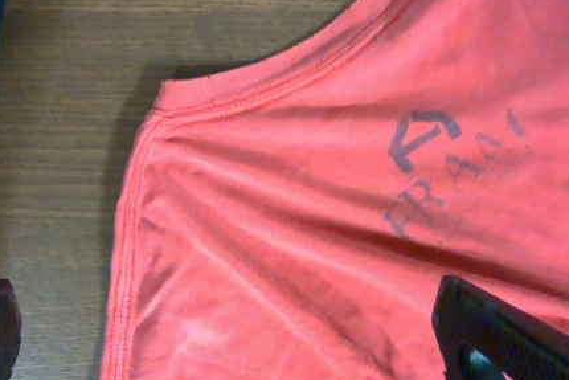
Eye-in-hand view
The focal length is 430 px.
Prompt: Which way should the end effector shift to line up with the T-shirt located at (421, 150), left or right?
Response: right

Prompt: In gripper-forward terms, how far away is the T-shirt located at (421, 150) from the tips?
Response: about 5.5 inches

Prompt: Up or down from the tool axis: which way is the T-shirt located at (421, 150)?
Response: down

